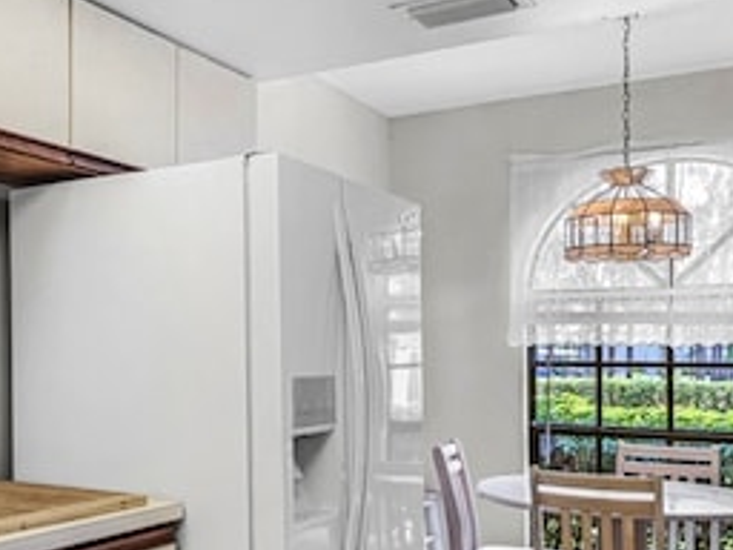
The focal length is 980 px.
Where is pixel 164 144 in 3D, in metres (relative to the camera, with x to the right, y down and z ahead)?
(-0.56, -0.36, 2.71)

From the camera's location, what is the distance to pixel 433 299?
5239 mm

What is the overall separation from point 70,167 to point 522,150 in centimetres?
316

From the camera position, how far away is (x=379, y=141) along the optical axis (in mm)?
5319

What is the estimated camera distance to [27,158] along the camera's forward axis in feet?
7.27

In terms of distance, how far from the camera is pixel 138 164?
2.57 meters

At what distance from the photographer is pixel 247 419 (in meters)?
2.16

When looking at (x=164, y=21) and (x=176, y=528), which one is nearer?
(x=176, y=528)

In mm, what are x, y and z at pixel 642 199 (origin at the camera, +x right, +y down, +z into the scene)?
(958, -252, 3875)

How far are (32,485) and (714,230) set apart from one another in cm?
350

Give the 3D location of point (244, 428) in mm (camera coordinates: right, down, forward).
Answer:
(-271, 340, 2156)

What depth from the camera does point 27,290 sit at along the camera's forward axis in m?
2.41

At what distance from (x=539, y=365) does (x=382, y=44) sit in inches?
99.3

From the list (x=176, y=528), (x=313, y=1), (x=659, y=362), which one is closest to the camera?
(x=176, y=528)

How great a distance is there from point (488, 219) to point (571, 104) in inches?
25.0

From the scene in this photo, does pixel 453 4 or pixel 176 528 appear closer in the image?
pixel 176 528

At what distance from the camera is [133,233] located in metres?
2.30

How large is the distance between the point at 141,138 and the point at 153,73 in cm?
21

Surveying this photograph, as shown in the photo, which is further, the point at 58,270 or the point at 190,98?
the point at 190,98

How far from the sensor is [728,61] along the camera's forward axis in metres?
4.76

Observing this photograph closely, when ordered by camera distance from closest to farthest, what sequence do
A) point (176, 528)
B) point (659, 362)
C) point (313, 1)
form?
point (176, 528), point (313, 1), point (659, 362)

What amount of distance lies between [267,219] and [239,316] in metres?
0.22

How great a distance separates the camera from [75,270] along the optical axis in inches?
92.6
